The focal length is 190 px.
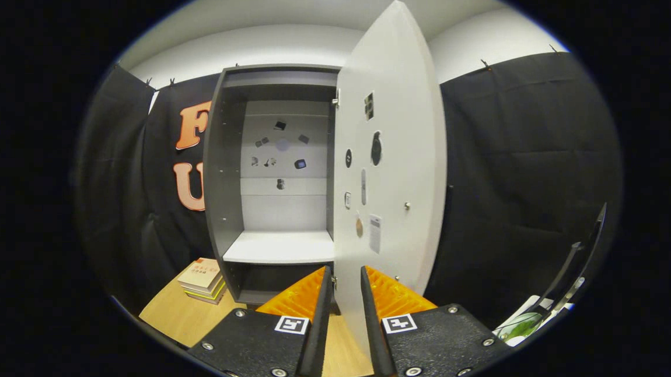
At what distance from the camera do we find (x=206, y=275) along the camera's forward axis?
0.592m

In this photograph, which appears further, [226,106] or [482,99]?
[482,99]

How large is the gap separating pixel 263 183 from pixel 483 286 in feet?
4.285

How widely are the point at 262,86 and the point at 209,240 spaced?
88.3 centimetres

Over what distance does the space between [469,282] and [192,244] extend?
5.381 feet

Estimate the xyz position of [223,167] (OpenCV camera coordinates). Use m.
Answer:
(-0.334, -0.071, 0.496)

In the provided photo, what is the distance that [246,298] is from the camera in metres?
0.489

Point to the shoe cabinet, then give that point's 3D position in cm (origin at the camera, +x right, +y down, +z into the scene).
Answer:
[223,163], at (-33.6, -8.6, 50.1)

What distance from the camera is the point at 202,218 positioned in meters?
0.816

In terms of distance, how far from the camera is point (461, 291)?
829 millimetres

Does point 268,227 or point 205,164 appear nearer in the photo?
point 205,164

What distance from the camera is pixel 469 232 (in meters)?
0.875

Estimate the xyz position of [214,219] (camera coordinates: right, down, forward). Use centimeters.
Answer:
(-31.5, 9.1, 41.9)

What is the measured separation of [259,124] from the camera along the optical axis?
68.1cm

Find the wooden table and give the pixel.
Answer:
(170, 314)

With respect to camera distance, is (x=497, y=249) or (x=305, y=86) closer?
(x=305, y=86)

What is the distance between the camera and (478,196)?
33.05 inches

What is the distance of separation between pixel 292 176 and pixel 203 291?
0.640 metres

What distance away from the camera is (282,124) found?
2.300 feet
